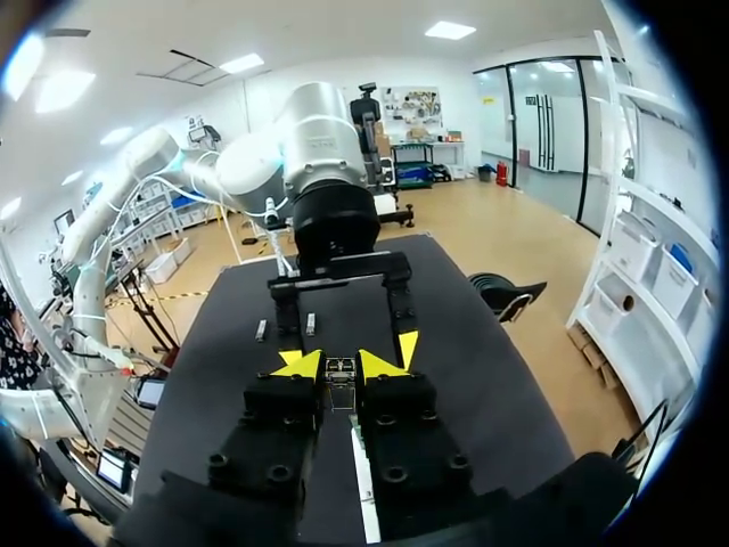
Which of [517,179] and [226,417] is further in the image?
[517,179]

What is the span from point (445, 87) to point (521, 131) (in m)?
1.502

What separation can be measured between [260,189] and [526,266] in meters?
2.059

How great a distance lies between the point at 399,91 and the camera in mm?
3103

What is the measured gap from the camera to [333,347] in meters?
0.414

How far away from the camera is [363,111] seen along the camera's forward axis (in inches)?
73.12

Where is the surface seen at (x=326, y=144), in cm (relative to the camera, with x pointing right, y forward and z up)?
(-2.5, 23.6, 13.1)

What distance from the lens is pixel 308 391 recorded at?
0.073 m

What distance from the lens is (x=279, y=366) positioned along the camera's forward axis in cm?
38.8

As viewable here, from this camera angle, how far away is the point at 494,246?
1911mm

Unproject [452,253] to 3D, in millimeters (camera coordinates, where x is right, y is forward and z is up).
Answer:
(885, 1925, 106)

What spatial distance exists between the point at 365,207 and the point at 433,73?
14.731 ft

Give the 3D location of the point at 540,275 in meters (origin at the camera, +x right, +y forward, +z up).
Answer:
(1.532, 1.479, -0.075)

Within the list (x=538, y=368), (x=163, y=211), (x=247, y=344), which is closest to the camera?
(x=247, y=344)

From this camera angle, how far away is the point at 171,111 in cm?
268.4

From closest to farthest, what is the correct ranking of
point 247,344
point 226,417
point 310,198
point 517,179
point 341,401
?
point 341,401, point 310,198, point 226,417, point 247,344, point 517,179

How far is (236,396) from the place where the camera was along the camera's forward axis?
0.335 meters

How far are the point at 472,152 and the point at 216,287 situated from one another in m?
4.696

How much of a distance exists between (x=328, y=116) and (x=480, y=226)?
2.473 metres

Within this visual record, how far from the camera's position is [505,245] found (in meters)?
1.901

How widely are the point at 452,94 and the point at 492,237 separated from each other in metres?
3.016

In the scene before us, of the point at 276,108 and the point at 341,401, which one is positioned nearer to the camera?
the point at 341,401

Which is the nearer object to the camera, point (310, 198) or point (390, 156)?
point (310, 198)
